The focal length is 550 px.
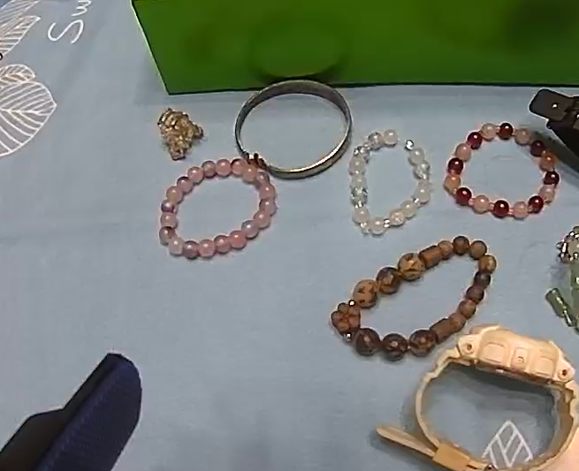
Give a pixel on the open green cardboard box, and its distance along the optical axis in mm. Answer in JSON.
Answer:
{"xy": [397, 40], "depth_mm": 260}

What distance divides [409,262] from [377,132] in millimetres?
75

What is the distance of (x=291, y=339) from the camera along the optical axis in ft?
0.77

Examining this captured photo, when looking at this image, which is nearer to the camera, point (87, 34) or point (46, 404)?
point (46, 404)

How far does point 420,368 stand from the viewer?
224mm

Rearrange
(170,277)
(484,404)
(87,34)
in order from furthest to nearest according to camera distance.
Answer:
(87,34) → (170,277) → (484,404)

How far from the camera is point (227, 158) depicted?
0.924 ft

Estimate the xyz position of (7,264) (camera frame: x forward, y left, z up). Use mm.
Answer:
(266, 153, -17)

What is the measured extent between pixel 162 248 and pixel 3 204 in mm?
109

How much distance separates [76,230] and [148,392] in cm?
9.5

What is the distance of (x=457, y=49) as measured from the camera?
0.26 metres

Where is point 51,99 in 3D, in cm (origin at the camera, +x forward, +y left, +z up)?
(31.5, 15.4, 8.3)

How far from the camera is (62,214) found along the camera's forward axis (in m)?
0.28

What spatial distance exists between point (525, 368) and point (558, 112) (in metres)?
0.13

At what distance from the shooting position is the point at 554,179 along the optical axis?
0.25m

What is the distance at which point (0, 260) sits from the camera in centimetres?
26.8

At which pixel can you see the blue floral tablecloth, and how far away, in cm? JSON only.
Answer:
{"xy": [26, 278], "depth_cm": 26.2}

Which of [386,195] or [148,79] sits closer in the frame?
[386,195]

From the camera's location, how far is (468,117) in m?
0.28

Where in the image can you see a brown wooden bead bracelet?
(413, 298)
